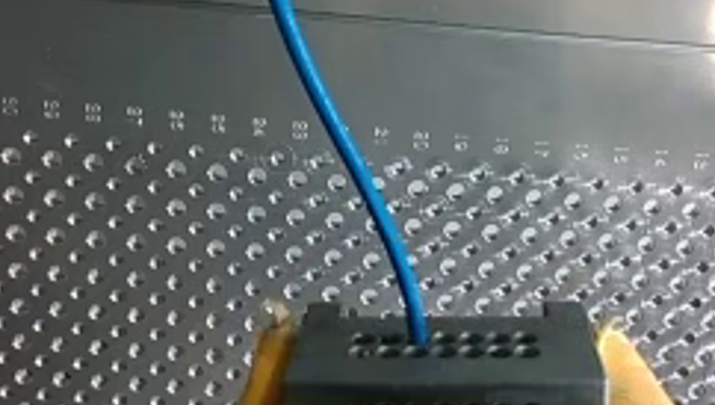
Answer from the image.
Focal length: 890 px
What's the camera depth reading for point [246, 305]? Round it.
approximately 47 centimetres
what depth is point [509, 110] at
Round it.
approximately 43 centimetres
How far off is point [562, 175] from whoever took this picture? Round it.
approximately 44 centimetres
